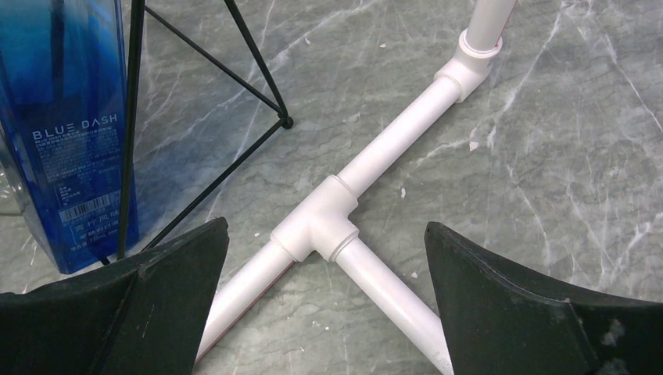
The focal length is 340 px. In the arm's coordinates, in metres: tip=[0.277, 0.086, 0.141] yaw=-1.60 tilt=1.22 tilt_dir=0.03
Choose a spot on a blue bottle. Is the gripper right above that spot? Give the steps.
Blue bottle: pixel (63, 133)
Where the gripper would land: (350, 259)
Gap right in the image ≈ -0.149 m
Gap up in the image ≈ 0.057 m
Image right, in the arm's axes = (cos(yaw), sin(yaw)) = (cos(-1.60), sin(-1.60)) = (-0.029, -1.000)
Image up, in the arm's axes = (-sin(yaw), cos(yaw)) = (1.000, -0.029)
Move = gap right × image right + gap up × image up = -0.149 × (-0.029, -1.000) + 0.057 × (1.000, -0.029) = (0.061, 0.147) m
Target = tip + move = (0.277, 0.086) + (0.061, 0.147) = (0.338, 0.233) m
Length of the move = √(0.061² + 0.147²) = 0.159 m
Lined up (within 0.02 m)? 0.159 ≥ 0.02, so no
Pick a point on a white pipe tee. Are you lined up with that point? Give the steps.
White pipe tee: pixel (320, 216)
Where the gripper would land: (350, 259)
Gap right in the image ≈ -0.022 m
Gap up in the image ≈ 0.031 m
Image right, in the arm's axes = (cos(yaw), sin(yaw)) = (cos(-1.60), sin(-1.60)) = (-0.029, -1.000)
Image up, in the arm's axes = (-sin(yaw), cos(yaw)) = (1.000, -0.029)
Move = gap right × image right + gap up × image up = -0.022 × (-0.029, -1.000) + 0.031 × (1.000, -0.029) = (0.032, 0.021) m
Target = tip + move = (0.277, 0.086) + (0.032, 0.021) = (0.309, 0.107) m
Length of the move = √(0.032² + 0.021²) = 0.038 m
Lined up (within 0.02 m)? 0.038 ≥ 0.02, so no
